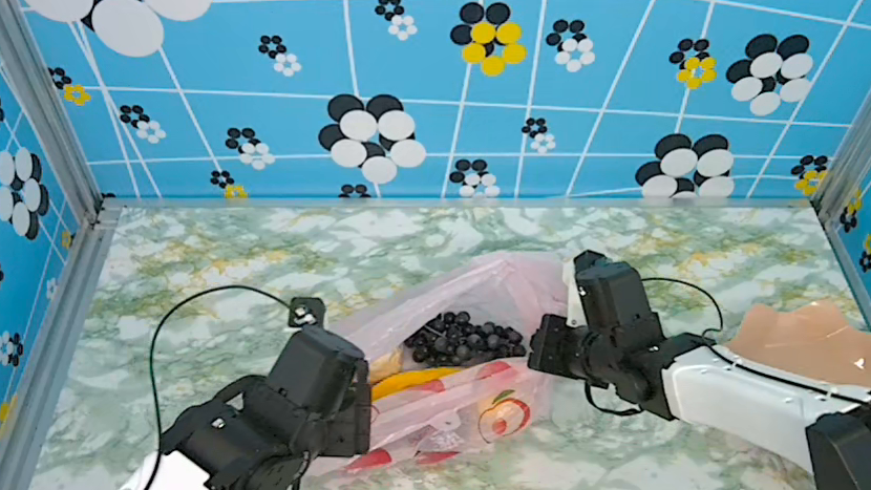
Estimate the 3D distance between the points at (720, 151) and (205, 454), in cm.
95.6
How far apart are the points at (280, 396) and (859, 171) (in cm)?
101.2
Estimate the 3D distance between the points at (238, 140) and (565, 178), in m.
0.52
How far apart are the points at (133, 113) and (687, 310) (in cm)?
85.2
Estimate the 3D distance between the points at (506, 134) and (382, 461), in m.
0.55
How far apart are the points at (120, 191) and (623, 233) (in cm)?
80.4
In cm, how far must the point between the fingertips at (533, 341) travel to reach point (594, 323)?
19.2
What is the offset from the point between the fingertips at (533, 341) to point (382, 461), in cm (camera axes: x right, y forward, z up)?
-18.8, -7.9, -13.2
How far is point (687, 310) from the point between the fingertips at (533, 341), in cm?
27.0
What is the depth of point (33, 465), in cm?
95.9
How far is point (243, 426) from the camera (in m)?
0.57
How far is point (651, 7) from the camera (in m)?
1.02
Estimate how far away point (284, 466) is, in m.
0.57
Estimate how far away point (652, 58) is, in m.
1.07
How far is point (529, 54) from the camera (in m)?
1.08
